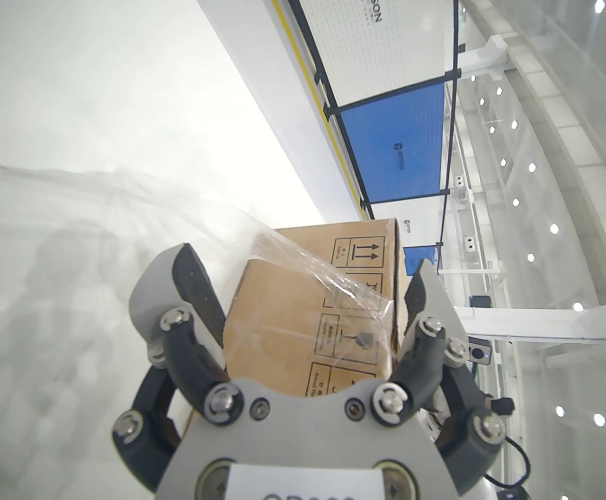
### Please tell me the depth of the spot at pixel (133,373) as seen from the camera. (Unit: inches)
6.2in

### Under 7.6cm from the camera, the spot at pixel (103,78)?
no

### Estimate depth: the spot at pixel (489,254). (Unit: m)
5.774m

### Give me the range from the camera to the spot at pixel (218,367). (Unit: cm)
7.4cm

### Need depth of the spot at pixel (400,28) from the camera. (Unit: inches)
60.7in

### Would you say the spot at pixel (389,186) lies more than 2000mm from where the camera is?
yes

